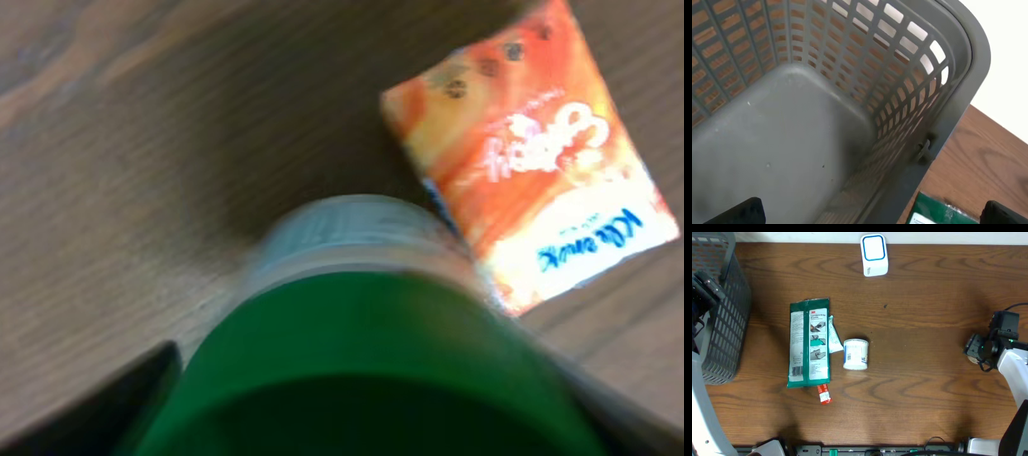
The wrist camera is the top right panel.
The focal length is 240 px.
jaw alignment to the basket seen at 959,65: right: 3.4 in, up: 1.1 in
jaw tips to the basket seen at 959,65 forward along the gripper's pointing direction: 6.7 in
